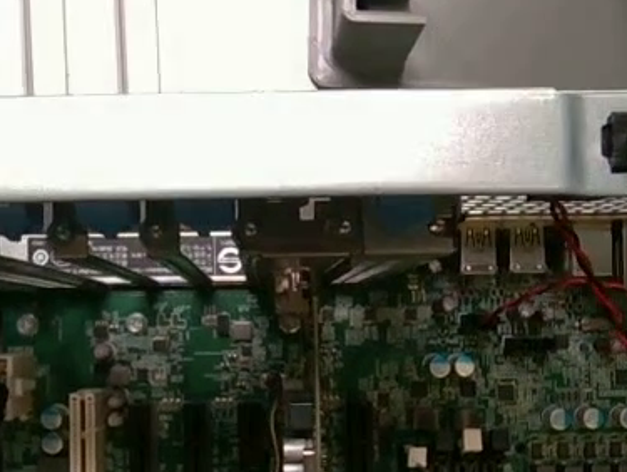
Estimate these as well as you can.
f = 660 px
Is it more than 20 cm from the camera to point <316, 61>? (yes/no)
Yes.
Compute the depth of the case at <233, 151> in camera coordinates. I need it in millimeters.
About 104 mm.
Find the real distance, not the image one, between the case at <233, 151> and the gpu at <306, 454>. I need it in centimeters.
About 10.3 cm.
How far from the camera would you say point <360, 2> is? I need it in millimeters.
About 269 mm.
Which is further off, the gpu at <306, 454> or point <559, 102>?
The gpu at <306, 454>.
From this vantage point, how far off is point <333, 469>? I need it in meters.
About 0.244 m.
